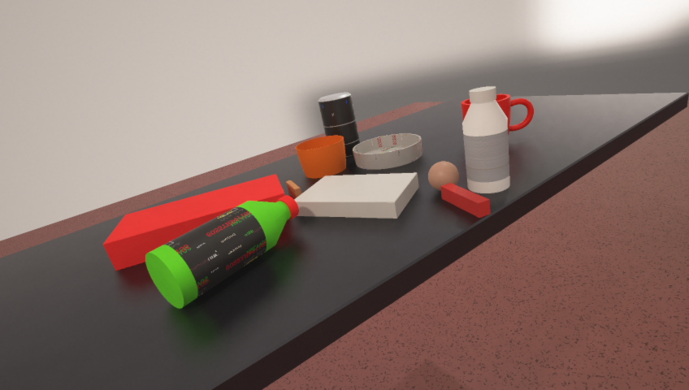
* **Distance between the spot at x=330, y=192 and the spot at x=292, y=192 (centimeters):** 9.1
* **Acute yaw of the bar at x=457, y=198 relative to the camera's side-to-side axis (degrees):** 70
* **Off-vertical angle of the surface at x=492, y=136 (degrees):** 1
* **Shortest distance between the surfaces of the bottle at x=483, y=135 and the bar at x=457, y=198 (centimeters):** 2.5
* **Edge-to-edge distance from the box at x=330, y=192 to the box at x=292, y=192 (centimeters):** 2.0
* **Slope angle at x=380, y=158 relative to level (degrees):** 87
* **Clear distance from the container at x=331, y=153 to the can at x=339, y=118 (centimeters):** 1.7
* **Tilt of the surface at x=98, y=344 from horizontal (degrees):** 0
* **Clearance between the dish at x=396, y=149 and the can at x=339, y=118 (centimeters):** 1.9
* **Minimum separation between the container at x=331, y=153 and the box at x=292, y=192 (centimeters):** 5.9
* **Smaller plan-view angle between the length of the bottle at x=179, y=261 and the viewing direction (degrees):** 42
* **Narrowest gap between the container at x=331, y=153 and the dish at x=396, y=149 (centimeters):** 1.4
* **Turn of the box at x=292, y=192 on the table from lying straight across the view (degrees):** 66
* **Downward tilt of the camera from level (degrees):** 21
